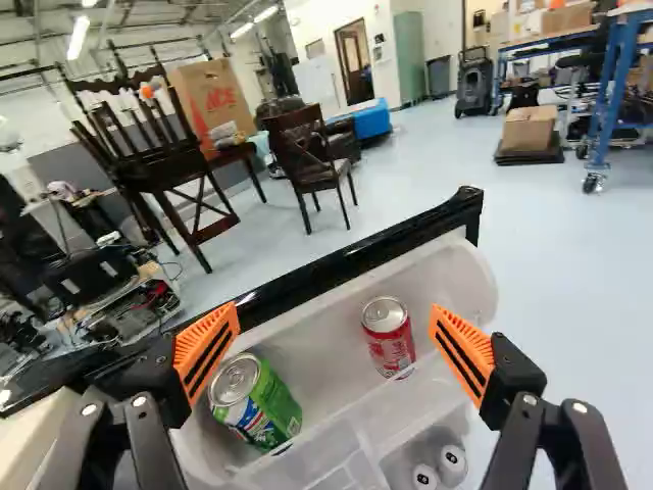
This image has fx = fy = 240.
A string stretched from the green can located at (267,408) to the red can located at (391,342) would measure 0.14 m.
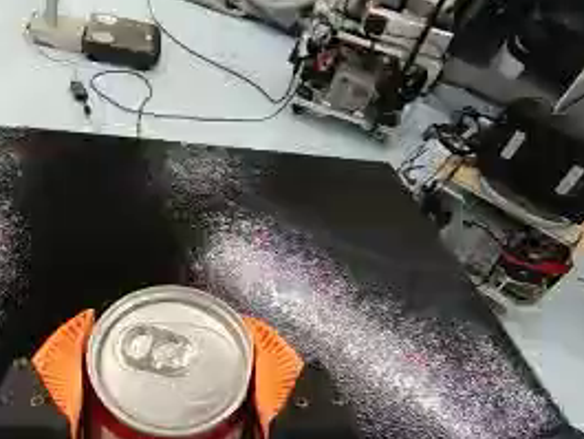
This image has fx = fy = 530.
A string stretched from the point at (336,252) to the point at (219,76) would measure 2.18 m.
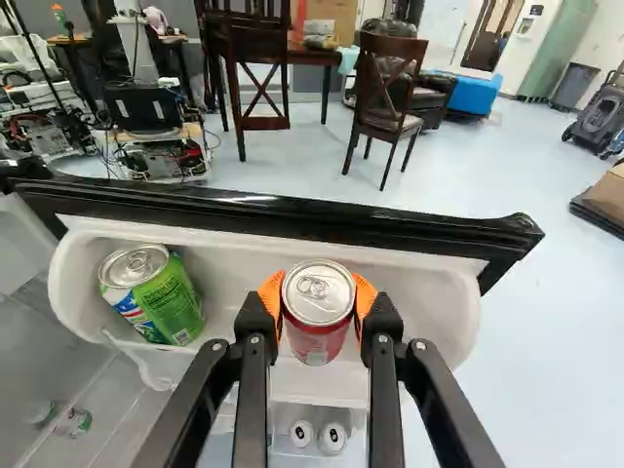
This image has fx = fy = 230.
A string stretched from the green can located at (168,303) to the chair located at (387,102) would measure 1.73 m.
